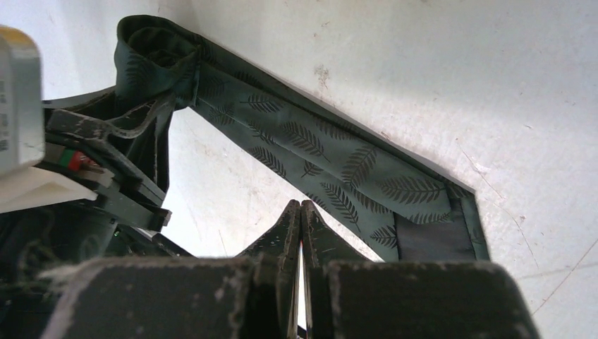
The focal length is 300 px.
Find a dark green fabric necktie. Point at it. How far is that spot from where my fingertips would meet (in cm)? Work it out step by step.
Where the fingertips would meet: pixel (300, 206), depth ≈ 14.9 cm
Dark green fabric necktie: pixel (383, 194), depth ≈ 19.5 cm
Ahead = object depth − fingertip depth = 19.5 − 14.9 = 4.6 cm
Right of the fingertips ≈ 5.3 cm
Down from the fingertips ≈ -0.2 cm
Straight-line distance = √(ahead² + right² + down²) = √(4.6² + 5.3² + (-0.2)²) = 7.0 cm
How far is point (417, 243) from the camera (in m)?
0.201
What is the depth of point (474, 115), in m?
0.161
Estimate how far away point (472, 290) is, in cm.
3.1
